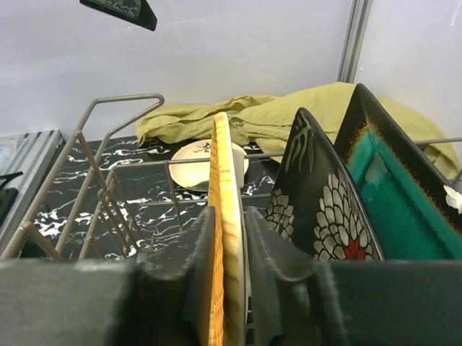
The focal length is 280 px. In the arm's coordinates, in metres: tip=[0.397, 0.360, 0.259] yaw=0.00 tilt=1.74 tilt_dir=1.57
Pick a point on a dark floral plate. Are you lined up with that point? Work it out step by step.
Dark floral plate: at (315, 209)
Spot straight below the gripper: (230, 212)
Offset right in the picture ≈ 0.075 m
Offset up in the picture ≈ 0.078 m
Picture right, in the arm's axes = (cos(yaw), sin(yaw)) = (cos(0.00), sin(0.00)) = (1.000, 0.000)
Picture up, in the arm's axes = (-sin(yaw), cos(yaw)) = (0.000, 1.000)
Move = offset right × picture right + offset up × picture up = 0.075 × (1.000, 0.000) + 0.078 × (0.000, 1.000) = (0.075, 0.078) m
New position = tip + move = (0.397, 0.360) + (0.075, 0.078) = (0.472, 0.438) m
Length of the move = √(0.075² + 0.078²) = 0.108 m
Lined up (within 0.02 m)? 0.108 ≥ 0.02, so no
